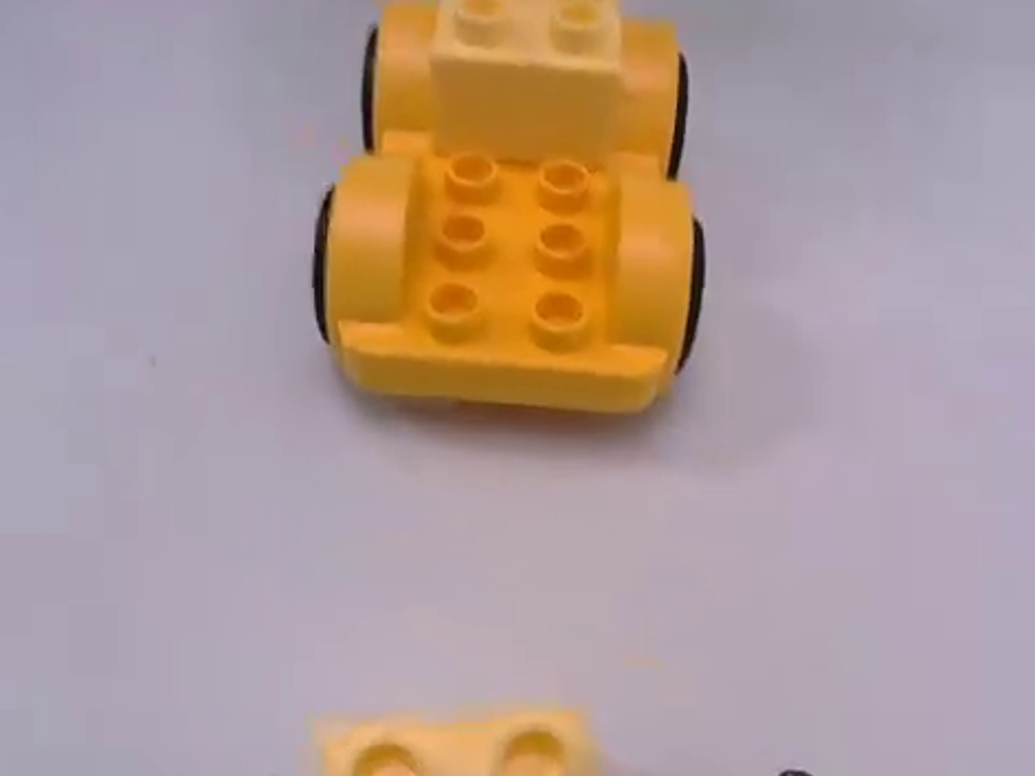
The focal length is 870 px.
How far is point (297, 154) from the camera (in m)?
0.19
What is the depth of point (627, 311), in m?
0.13
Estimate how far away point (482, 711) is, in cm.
12.4
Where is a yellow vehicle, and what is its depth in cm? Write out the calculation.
Pixel: (513, 245)
Edges: (343, 170), (689, 198)
Apparent span = sqrt((689 - 343)**2 + (198 - 170)**2) = 347 px
Actual span ~ 5.6 cm
Depth = focal length * actual span / apparent span = 870 * 5.6 / 347 = 14.0 cm
